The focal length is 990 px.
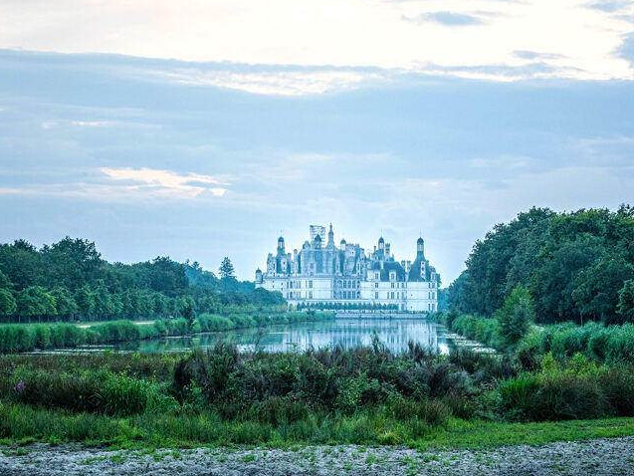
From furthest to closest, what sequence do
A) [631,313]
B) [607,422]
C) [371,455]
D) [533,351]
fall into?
[631,313] > [533,351] > [607,422] > [371,455]

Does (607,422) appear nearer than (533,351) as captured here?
Yes

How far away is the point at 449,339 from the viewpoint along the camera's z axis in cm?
7154

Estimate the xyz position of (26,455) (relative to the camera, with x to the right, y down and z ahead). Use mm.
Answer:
(-4256, 3190, 14567)

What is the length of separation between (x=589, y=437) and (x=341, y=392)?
476cm

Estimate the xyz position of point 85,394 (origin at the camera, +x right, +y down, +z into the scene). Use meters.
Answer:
(-4.38, 2.97, 18.81)

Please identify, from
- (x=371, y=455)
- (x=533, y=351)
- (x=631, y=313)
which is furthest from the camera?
(x=631, y=313)

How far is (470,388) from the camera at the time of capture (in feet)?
67.9

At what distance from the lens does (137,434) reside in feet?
52.0

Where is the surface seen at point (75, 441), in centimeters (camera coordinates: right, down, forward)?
(-381, 321, 1565)

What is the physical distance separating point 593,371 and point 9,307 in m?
53.3

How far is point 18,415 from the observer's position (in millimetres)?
17081

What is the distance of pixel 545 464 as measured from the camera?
13.6 metres

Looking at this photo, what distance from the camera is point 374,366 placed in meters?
20.9

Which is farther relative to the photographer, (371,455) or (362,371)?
(362,371)

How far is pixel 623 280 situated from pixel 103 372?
39.2 m

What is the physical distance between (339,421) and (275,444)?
1744 mm

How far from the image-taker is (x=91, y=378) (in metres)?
20.2

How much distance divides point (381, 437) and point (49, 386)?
7363mm

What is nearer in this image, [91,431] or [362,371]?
[91,431]

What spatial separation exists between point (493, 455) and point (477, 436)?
1875mm

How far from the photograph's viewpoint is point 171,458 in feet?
45.8

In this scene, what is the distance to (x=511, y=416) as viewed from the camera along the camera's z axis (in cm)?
1882
